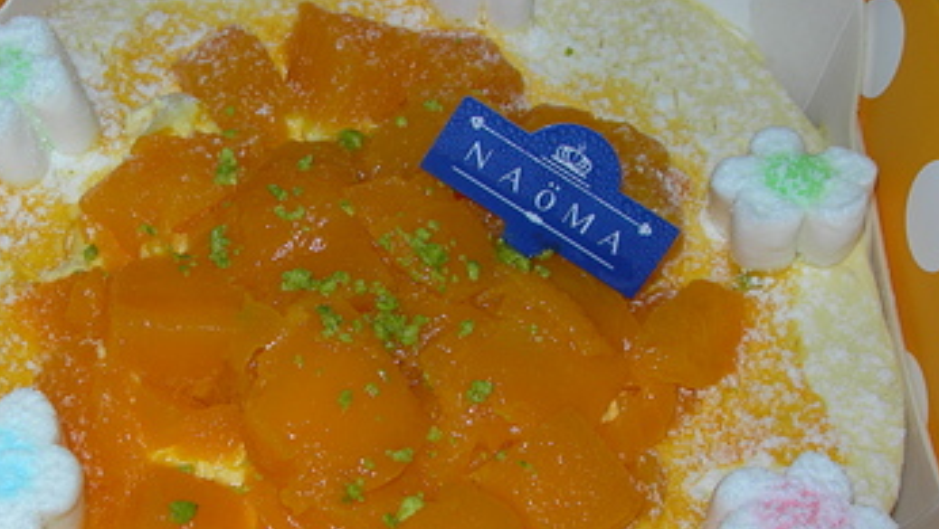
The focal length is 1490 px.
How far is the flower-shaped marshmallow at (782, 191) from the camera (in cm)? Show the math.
Edge pixels: (708, 200), (871, 200)
Physical size ≈ 3.1 cm
Apparent size = 871 − 708 = 163 px
Depth = focal length × physical size ÷ apparent size = 1490 × 3.1 ÷ 163 = 28.3 cm
